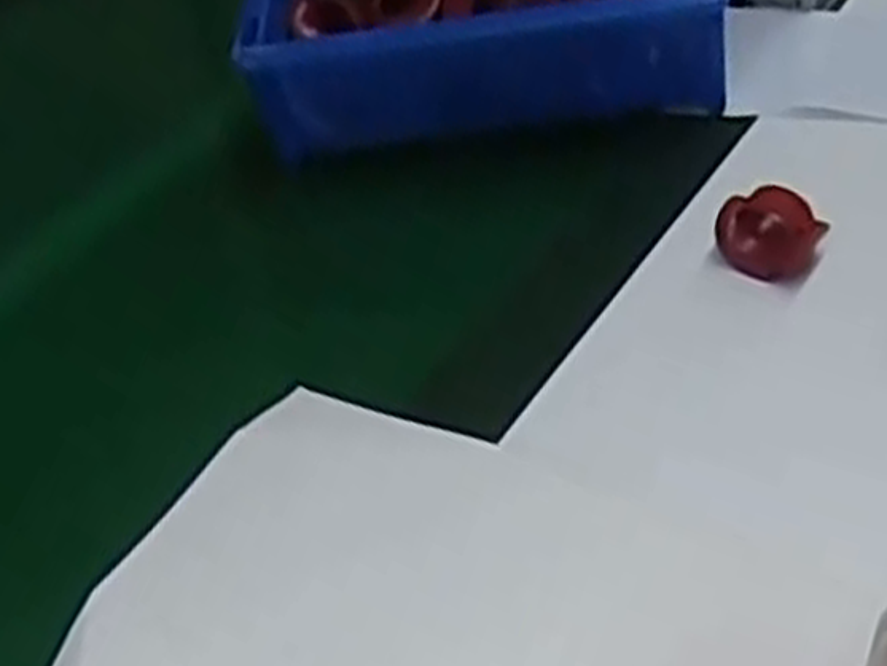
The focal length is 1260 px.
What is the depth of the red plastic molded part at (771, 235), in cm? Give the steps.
Edge pixels: (714, 227), (829, 227)
True size ≈ 4.5 cm
Size in pixels = 829 − 714 = 115 px
Distance from the camera = focal length × true size / size in pixels = 1260 × 4.5 / 115 = 49.3 cm
